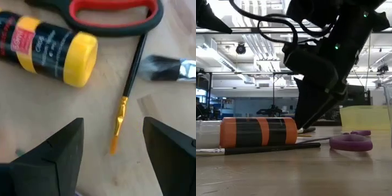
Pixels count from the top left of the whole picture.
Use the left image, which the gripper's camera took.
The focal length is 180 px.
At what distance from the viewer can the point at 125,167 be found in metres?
0.120

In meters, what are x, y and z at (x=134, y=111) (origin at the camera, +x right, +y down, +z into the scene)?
(0.026, 0.009, 0.126)

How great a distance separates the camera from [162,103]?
0.126 metres

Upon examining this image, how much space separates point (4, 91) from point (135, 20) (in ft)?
0.365

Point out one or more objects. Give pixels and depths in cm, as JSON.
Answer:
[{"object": "yellow paint tube", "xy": [20, 40], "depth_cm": 10.3}, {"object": "gold-orange ferrule", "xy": [118, 117], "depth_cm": 12.3}]

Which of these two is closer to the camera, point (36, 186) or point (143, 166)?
point (36, 186)

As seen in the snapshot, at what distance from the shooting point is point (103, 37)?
0.439 feet

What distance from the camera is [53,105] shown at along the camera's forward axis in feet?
0.420

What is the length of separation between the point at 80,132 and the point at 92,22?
8.8 centimetres

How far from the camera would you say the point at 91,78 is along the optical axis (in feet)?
0.426

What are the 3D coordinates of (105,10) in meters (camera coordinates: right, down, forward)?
(0.006, -0.067, 0.137)

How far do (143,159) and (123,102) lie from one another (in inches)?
1.62

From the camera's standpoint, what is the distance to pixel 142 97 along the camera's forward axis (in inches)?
5.00

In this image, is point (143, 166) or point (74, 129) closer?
point (74, 129)

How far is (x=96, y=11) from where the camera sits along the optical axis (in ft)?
0.450

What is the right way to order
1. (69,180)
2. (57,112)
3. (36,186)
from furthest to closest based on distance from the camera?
(57,112) → (69,180) → (36,186)

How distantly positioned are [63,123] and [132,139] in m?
0.050

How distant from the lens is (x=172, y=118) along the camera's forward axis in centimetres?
12.4
